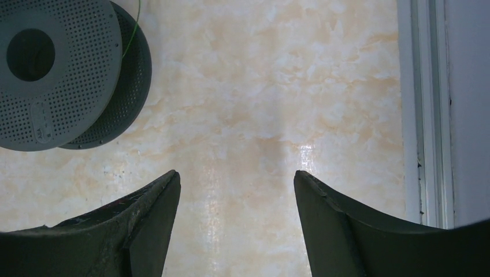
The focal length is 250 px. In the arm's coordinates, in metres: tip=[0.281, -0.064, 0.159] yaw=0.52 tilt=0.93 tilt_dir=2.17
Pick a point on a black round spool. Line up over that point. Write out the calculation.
Black round spool: pixel (114, 121)
Spot straight below the gripper: (253, 165)
Offset right in the image: about -0.175 m
Offset up in the image: about 0.053 m
Image right, in the arm's axes = (cos(yaw), sin(yaw)) = (cos(0.52), sin(0.52)) = (0.868, 0.497)
Image up, in the arm's axes = (-sin(yaw), cos(yaw)) = (-0.497, 0.868)
Move = offset right * image right + offset up * image up = -0.175 * (0.868, 0.497) + 0.053 * (-0.497, 0.868) = (-0.178, -0.041) m
Target = tip + move = (0.281, -0.064) + (-0.178, -0.041) = (0.103, -0.105) m
Length of the move = sqrt((-0.178)^2 + (-0.041)^2) = 0.183 m
Lined up to begin with (within 0.02 m)? 0.183 >= 0.02, so no
